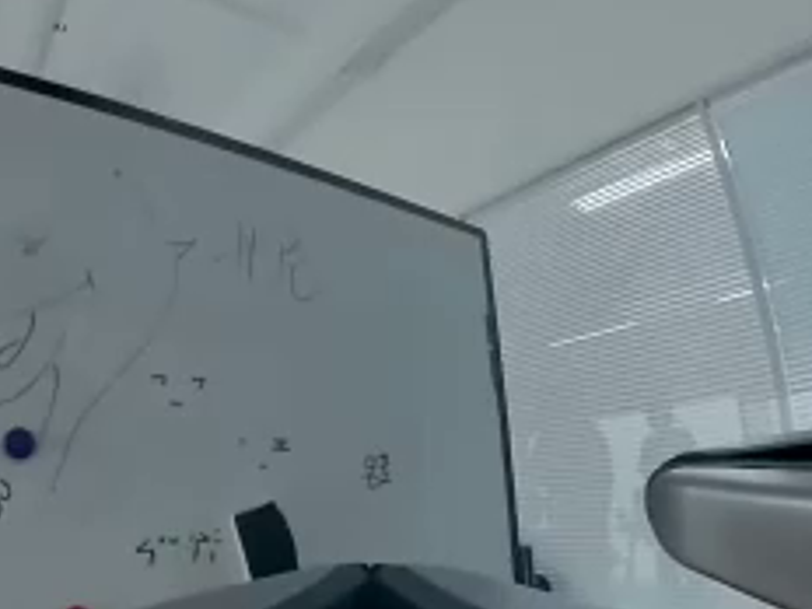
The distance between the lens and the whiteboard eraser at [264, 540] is 0.56 m.
